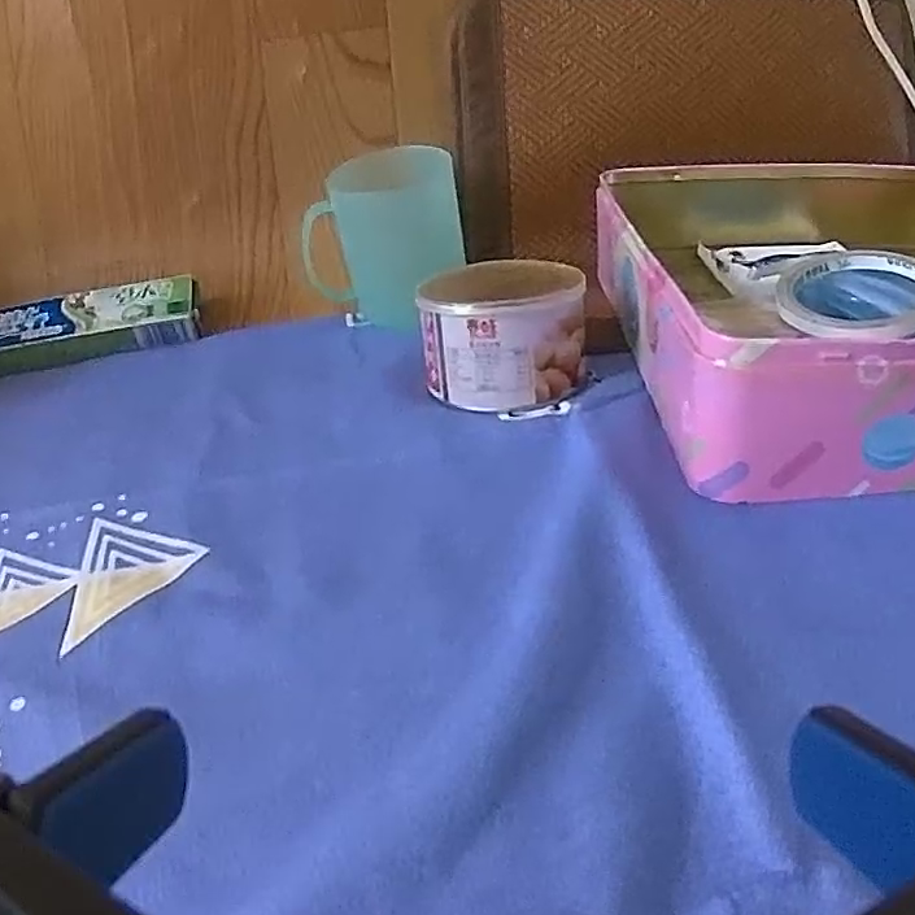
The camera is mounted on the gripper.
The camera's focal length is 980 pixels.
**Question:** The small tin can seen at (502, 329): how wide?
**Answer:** Edge to edge, the small tin can seen at (502, 329) spans 7.8 cm.

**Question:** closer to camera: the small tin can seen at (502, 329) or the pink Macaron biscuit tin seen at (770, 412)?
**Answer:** The small tin can seen at (502, 329) and the pink Macaron biscuit tin seen at (770, 412) differ in depth, and the closer of them is the pink Macaron biscuit tin.

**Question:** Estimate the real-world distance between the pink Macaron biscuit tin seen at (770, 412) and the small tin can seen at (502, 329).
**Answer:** A straight line from the pink Macaron biscuit tin seen at (770, 412) to the small tin can seen at (502, 329) would be 14.3 cm long.

